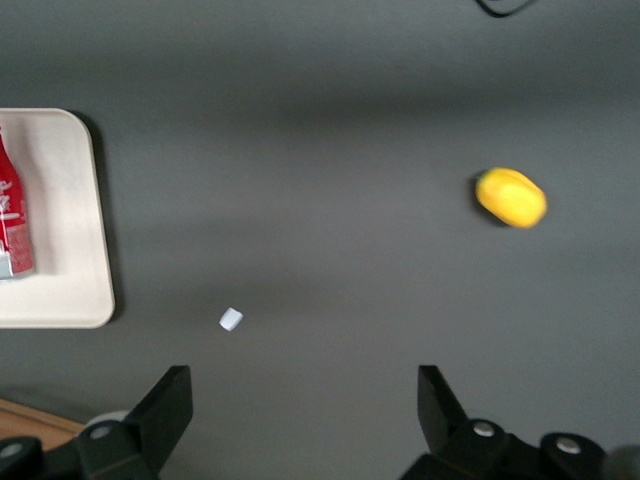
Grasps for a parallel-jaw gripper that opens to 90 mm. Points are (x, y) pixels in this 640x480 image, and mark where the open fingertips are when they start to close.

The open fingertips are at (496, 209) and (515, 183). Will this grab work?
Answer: No

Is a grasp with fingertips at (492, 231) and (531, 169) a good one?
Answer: Yes

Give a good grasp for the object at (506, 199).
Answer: [[484, 220], [524, 169]]

